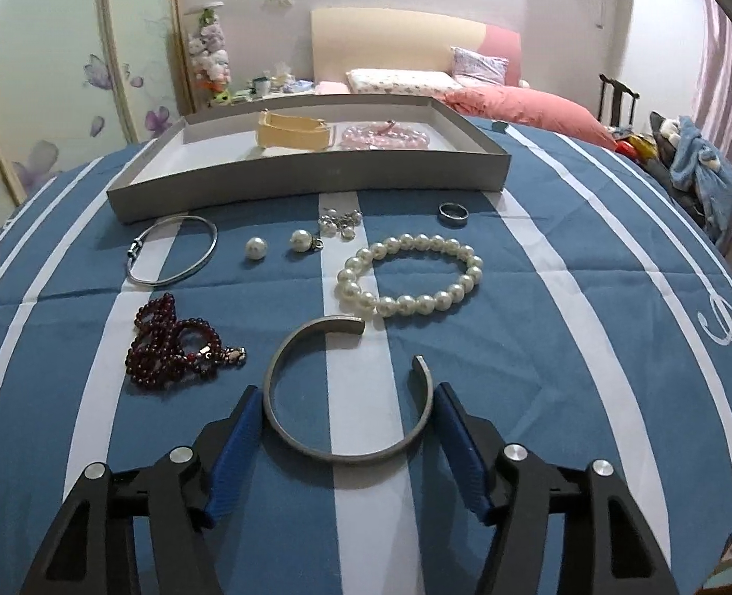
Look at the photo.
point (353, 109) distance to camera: 14 inches
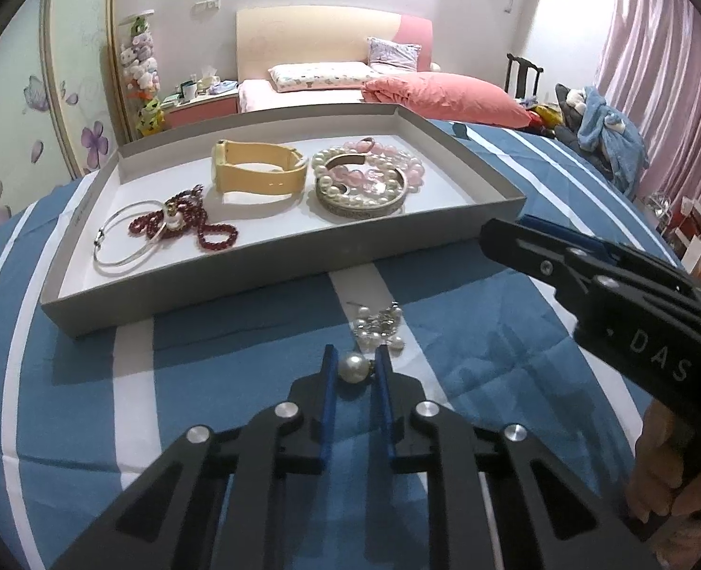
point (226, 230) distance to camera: 7 inches
